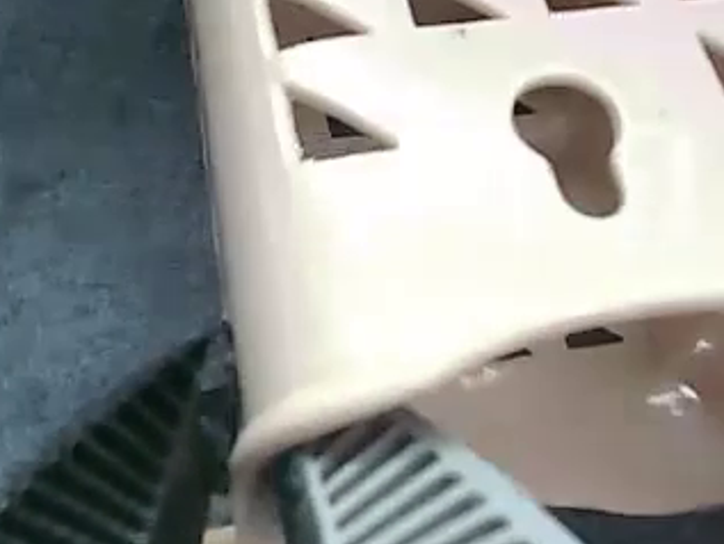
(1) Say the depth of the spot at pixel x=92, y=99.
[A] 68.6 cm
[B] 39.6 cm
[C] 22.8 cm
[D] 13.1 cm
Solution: [C]
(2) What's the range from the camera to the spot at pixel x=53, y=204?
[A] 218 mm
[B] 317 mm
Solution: [A]
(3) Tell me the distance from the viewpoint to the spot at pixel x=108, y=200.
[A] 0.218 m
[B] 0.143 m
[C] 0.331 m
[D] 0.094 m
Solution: [A]
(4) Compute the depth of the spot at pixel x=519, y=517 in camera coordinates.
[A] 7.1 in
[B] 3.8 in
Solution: [B]
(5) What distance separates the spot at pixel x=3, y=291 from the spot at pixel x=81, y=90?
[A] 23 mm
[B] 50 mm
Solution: [B]
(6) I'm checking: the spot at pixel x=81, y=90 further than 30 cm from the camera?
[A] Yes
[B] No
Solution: [B]
